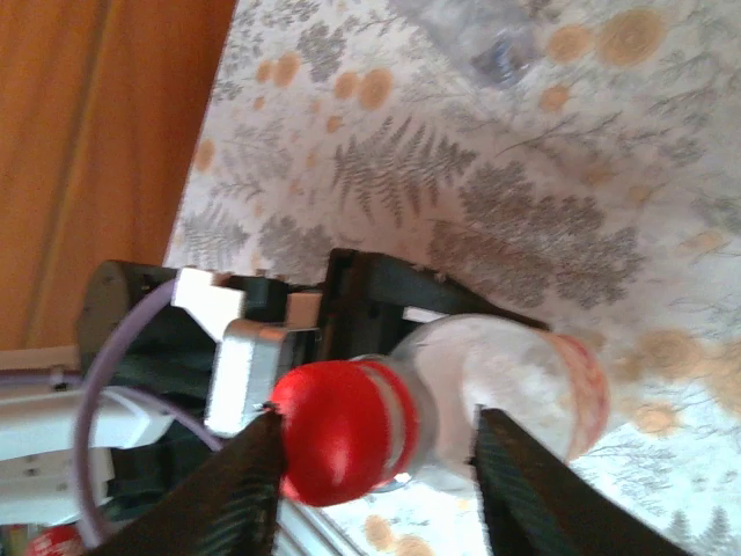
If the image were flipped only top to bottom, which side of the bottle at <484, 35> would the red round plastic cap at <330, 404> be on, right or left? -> Left.
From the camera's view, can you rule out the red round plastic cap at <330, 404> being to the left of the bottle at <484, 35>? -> No.
